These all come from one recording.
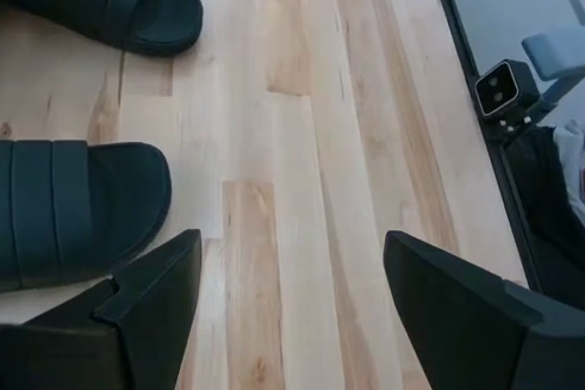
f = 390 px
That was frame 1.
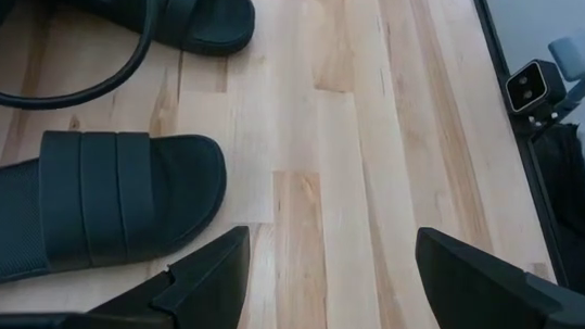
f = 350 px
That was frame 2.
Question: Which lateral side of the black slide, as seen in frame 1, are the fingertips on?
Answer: right

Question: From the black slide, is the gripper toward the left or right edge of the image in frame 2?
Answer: right

